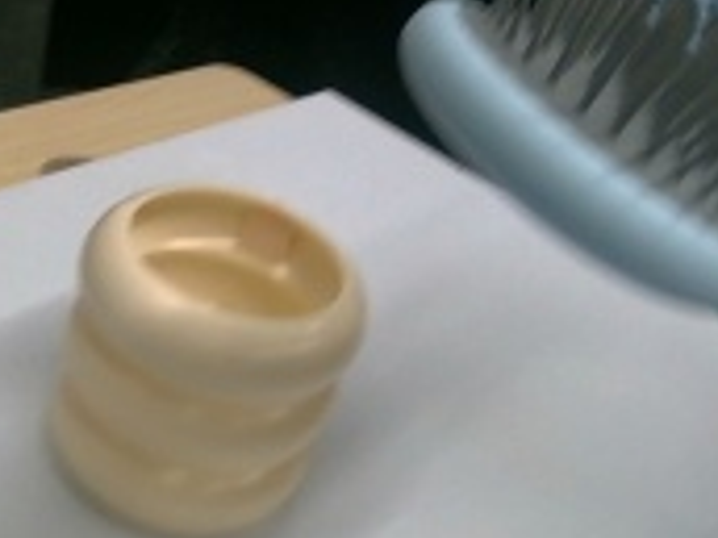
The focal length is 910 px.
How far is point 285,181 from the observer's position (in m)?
0.574

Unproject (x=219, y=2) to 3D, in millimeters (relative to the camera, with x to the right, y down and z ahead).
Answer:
(-254, -483, 1596)

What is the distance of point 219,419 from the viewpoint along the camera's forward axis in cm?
29.7

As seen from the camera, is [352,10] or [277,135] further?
[352,10]

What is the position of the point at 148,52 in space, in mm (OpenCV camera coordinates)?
(-406, -417, 1688)

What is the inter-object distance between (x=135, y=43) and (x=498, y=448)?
4.705ft

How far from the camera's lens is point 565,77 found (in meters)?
0.147

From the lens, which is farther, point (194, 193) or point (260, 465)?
point (194, 193)

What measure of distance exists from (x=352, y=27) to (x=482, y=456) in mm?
1197

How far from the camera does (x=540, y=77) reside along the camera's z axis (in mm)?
146

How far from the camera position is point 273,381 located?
292 millimetres

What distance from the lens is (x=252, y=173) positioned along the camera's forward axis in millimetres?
569

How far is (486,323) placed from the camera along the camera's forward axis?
0.523 meters

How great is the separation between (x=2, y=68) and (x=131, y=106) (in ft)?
4.973

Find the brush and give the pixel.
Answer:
(644,152)

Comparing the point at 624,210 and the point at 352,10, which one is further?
the point at 352,10

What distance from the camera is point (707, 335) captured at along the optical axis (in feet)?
1.967
